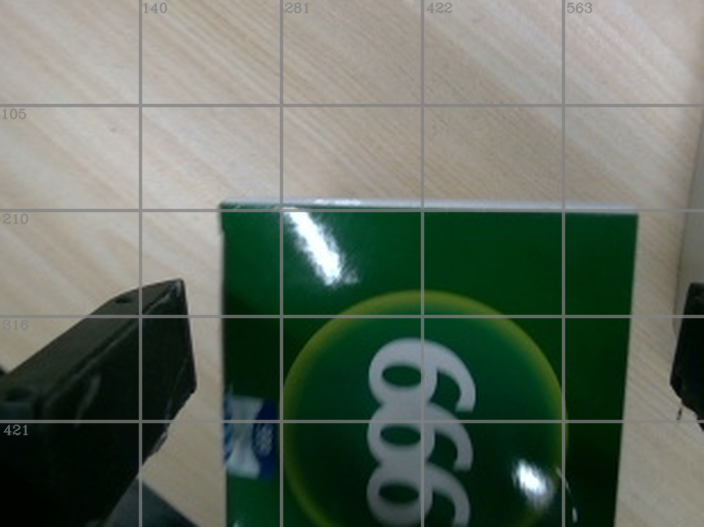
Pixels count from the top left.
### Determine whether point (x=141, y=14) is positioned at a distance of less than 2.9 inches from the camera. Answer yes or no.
no

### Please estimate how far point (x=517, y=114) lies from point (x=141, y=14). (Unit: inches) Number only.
4.9

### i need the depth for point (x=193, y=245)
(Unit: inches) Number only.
6.7

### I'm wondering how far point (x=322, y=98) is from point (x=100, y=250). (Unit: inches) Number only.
3.6

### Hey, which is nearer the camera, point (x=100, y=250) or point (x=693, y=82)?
point (x=693, y=82)

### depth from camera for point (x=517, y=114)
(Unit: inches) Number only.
6.0

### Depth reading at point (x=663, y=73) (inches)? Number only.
5.7

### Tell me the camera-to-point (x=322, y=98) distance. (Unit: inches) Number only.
6.3

